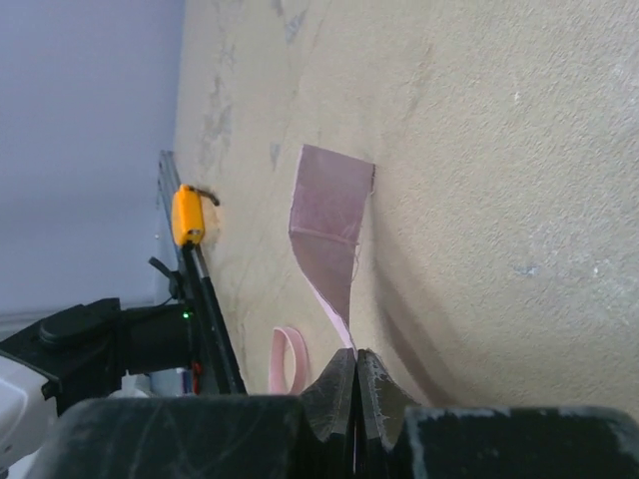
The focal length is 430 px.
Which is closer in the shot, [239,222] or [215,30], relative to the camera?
[239,222]

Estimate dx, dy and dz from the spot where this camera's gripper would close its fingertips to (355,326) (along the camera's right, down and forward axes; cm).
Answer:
(0.3, 0.0, 4.4)

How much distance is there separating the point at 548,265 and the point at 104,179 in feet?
2.086

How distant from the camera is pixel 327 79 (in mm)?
206

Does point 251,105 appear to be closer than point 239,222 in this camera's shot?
Yes

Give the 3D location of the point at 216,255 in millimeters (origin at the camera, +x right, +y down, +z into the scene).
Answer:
(-94, 15, 411)

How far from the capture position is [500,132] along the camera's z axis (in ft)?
0.378

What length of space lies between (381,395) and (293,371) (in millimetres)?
152

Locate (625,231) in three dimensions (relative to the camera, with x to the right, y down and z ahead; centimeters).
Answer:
(6.6, -0.2, 8.6)

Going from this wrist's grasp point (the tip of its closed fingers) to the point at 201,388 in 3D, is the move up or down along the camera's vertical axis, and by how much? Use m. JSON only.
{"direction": "down", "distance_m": 0.104}

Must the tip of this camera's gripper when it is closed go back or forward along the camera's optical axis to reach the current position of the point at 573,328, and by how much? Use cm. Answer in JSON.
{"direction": "back", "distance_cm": 4.8}

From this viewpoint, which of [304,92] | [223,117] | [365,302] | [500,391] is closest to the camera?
[500,391]

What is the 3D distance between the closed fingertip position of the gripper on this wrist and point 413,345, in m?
0.022

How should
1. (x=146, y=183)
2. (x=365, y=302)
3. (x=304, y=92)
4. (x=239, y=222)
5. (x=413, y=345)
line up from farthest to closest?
(x=146, y=183)
(x=239, y=222)
(x=304, y=92)
(x=365, y=302)
(x=413, y=345)

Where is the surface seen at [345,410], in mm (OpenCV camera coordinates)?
(5, 34, 85)

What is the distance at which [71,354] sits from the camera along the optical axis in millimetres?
363

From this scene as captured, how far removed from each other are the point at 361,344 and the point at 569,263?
10.3 cm

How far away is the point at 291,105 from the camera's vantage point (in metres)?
0.246

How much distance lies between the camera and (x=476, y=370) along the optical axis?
0.125 metres

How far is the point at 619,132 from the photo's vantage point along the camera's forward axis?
87mm

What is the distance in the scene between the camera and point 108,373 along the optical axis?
0.388 m

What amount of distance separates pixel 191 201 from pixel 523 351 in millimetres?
396

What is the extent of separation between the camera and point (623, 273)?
0.284 feet

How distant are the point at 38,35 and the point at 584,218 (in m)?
0.582

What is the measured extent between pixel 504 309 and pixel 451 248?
0.087 feet

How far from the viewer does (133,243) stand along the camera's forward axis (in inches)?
27.80

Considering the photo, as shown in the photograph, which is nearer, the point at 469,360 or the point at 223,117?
the point at 469,360
